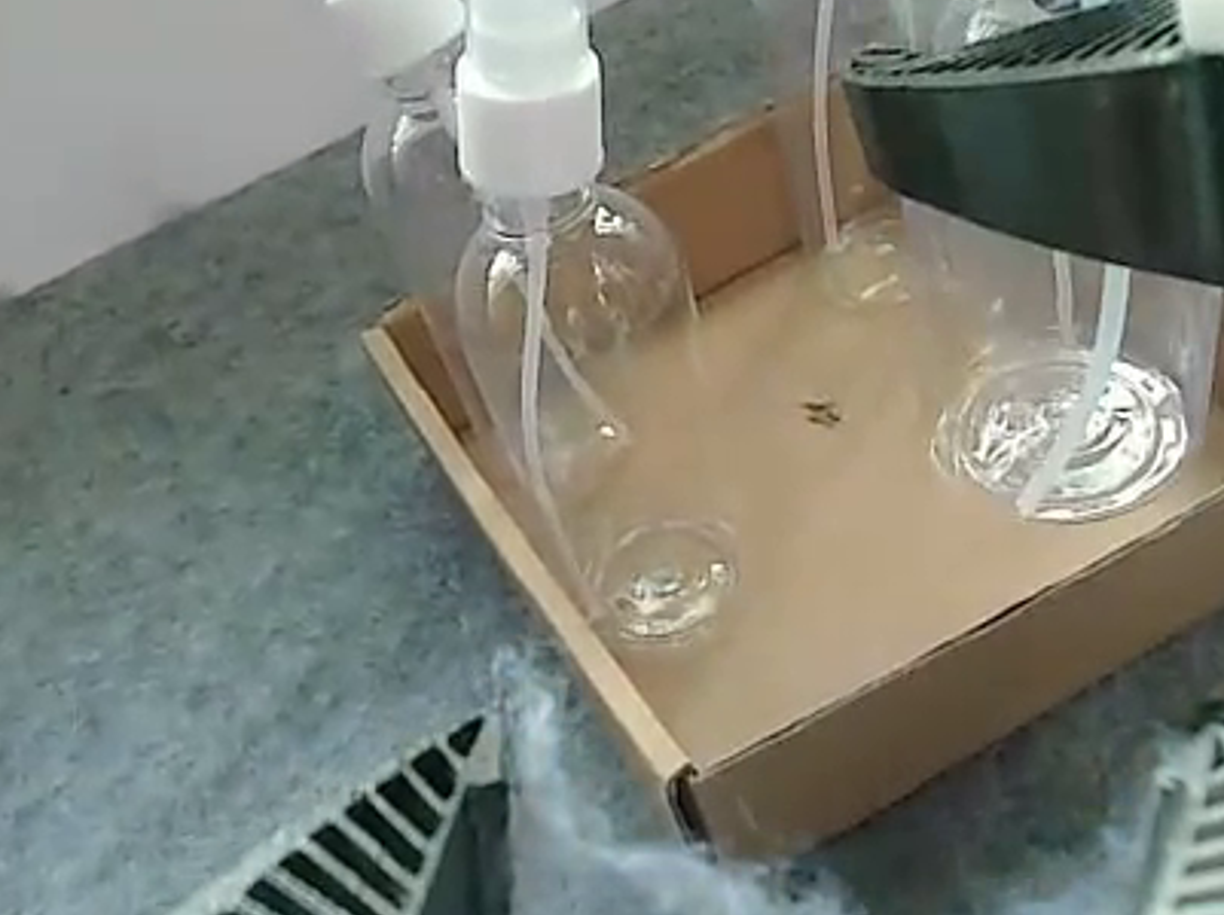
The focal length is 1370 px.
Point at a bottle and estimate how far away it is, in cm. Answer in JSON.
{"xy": [569, 269], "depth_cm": 22.2}
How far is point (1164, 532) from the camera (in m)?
0.227
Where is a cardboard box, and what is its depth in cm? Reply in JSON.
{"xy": [908, 620], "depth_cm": 27.0}
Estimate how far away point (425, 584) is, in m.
0.315
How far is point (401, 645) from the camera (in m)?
0.306
